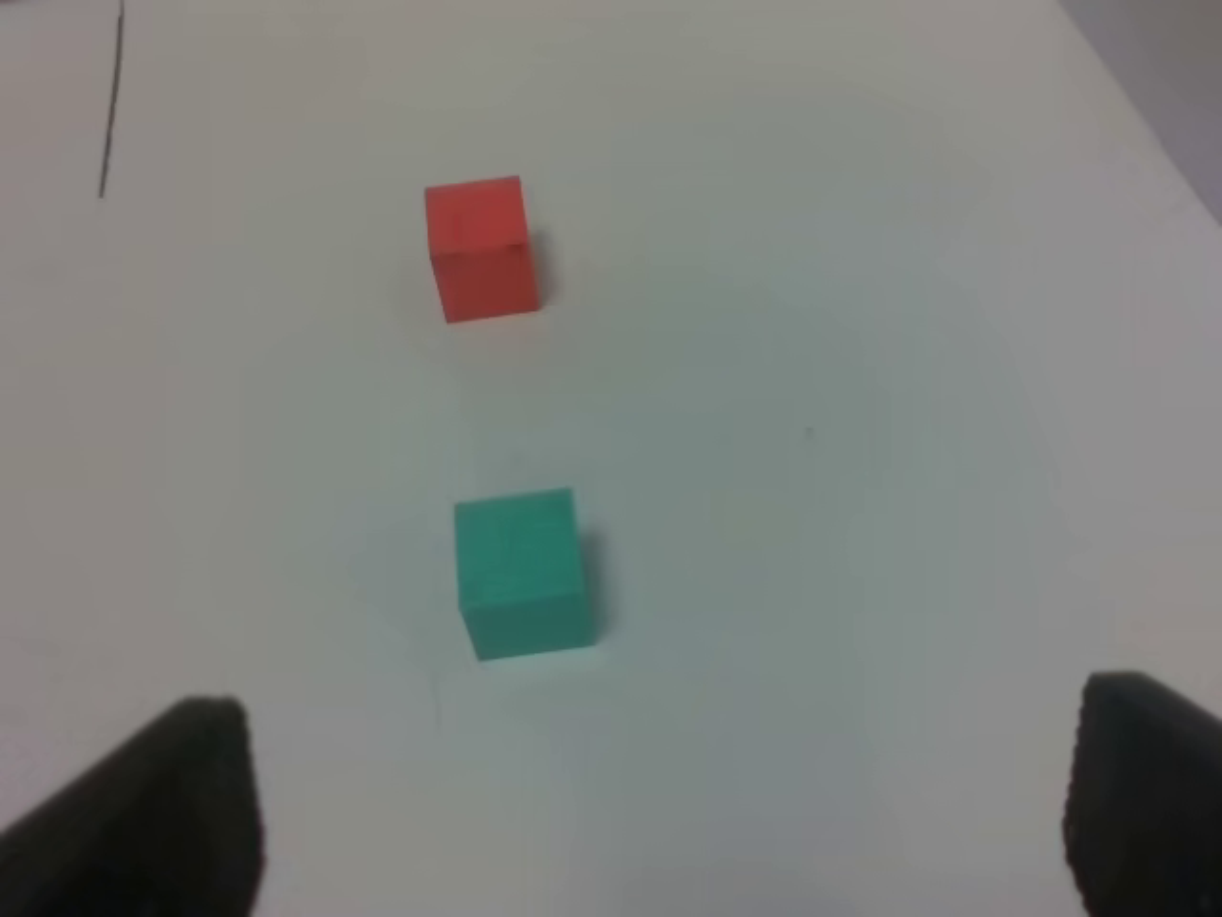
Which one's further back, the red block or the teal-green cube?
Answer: red block
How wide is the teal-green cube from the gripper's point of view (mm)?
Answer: 38
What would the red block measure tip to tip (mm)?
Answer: 53
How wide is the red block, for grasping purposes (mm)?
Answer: 38
